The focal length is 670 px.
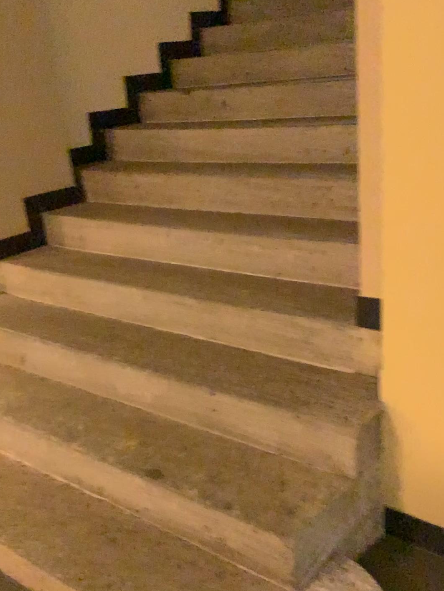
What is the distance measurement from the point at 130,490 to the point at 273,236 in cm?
117

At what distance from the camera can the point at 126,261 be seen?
9.42 ft

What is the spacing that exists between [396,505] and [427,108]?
1.11 m

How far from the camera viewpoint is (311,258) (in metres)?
2.35

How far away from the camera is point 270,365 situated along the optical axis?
214cm

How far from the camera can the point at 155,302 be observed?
2511mm

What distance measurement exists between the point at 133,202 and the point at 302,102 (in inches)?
36.5

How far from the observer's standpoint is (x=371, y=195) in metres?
1.78

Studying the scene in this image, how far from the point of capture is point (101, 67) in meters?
3.66

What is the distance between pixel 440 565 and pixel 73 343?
1465 millimetres

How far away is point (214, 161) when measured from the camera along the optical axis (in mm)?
3185

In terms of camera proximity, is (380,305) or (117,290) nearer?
(380,305)

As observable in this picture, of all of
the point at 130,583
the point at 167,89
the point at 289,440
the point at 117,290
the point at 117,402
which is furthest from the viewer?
the point at 167,89

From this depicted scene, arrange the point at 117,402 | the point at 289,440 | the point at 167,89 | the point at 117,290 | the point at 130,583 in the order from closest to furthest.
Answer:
the point at 130,583, the point at 289,440, the point at 117,402, the point at 117,290, the point at 167,89

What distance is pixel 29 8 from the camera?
314cm

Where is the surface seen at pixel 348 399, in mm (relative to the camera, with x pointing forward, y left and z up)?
(1907, -366, -299)

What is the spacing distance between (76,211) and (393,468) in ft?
6.85

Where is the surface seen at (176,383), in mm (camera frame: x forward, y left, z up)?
(2137, 146, -285)

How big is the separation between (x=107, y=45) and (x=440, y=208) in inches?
104

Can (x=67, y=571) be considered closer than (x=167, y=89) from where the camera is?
Yes

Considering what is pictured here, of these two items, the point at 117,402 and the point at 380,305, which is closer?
the point at 380,305

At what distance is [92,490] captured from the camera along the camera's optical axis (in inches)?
81.7

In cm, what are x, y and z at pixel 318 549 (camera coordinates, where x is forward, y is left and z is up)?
(170, -25, -66)
